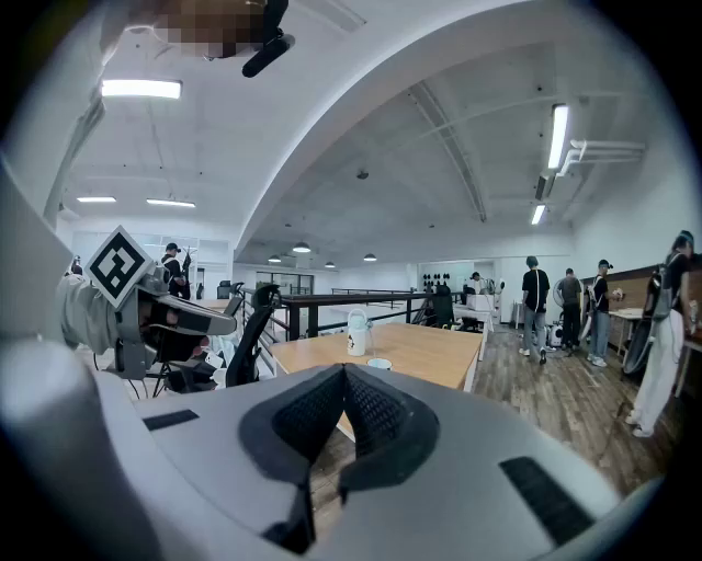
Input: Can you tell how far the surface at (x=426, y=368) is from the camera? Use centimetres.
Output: 58.9 centimetres
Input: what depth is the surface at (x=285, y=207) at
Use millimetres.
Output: 4297 millimetres
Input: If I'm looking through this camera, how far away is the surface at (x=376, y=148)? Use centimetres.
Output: 243.8 centimetres
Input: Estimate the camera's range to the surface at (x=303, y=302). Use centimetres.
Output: 107.3 centimetres
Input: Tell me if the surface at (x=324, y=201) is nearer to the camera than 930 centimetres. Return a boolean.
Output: true
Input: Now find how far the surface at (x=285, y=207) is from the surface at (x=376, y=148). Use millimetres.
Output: 2956 millimetres
